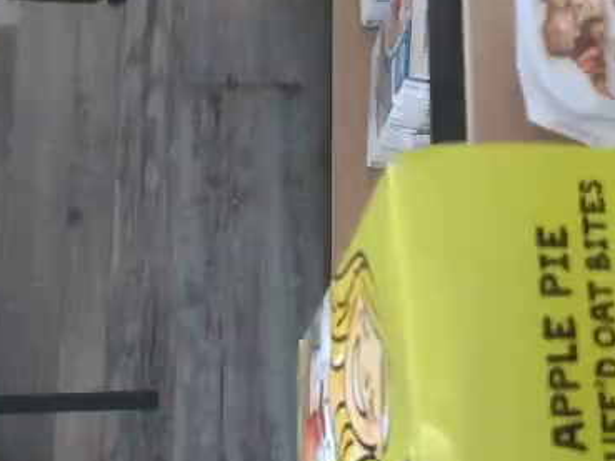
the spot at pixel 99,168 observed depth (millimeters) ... 1084
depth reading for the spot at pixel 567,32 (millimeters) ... 292
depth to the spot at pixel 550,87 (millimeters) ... 306
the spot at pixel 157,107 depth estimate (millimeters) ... 1110
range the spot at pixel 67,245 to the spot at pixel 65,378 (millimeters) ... 142
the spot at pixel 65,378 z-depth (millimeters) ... 1011
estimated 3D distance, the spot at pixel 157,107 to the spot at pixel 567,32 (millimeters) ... 855
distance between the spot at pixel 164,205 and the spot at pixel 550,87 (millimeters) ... 801
